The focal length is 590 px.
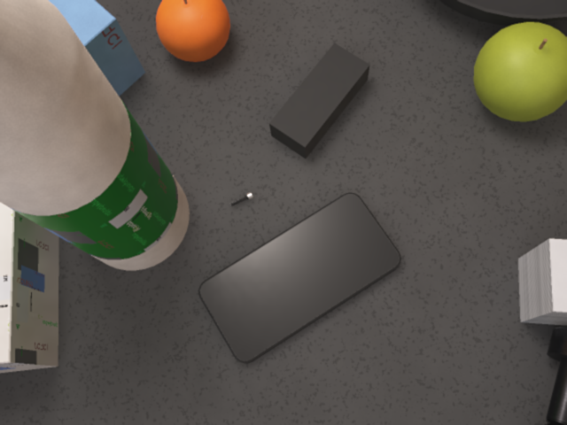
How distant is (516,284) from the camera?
445 millimetres

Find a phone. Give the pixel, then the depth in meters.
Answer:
(299, 277), 0.447 meters

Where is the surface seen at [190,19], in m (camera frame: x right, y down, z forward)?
(-0.074, -0.154, 0.465)

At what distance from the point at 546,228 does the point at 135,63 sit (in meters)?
0.360

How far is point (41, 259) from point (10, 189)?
0.177 metres

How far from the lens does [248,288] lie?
1.468ft

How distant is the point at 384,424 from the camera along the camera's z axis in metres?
0.422

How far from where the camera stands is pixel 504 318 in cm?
43.8

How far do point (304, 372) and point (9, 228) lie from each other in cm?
23.3

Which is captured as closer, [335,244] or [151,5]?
[335,244]

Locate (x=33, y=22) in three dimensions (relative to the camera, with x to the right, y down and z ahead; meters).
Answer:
(-0.102, -0.077, 0.239)

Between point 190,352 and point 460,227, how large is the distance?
230mm

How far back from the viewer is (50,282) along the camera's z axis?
451mm

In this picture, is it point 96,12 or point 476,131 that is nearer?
point 96,12

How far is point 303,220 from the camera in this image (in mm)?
460

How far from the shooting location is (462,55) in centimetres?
50.3

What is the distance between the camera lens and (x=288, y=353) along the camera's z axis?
440 millimetres

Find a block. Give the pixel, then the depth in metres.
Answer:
[319,100], 0.471 metres
